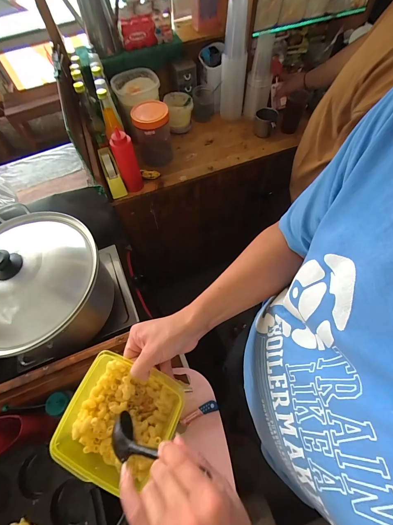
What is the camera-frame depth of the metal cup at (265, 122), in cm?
97.0
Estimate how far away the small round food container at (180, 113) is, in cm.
103.4
